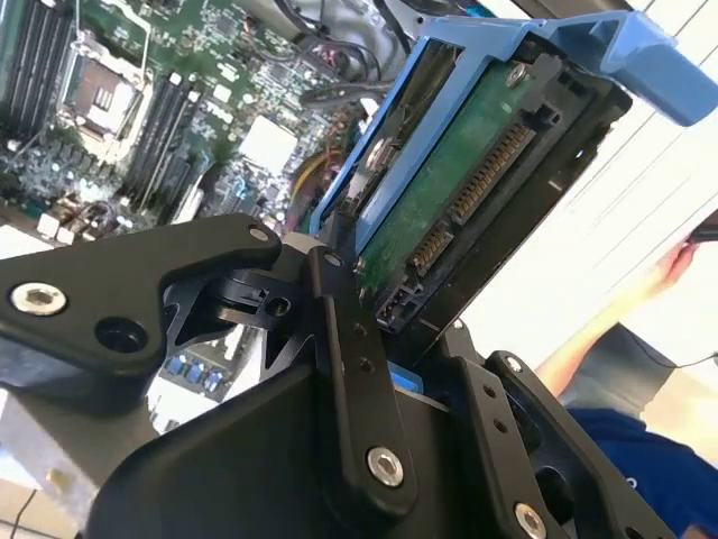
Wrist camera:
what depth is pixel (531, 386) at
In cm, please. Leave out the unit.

11.2

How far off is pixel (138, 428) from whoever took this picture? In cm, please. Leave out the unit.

6.6

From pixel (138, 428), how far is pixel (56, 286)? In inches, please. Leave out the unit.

1.0

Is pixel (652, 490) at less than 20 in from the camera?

Nope

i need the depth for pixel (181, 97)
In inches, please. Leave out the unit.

17.2

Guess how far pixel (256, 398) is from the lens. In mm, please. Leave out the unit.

75

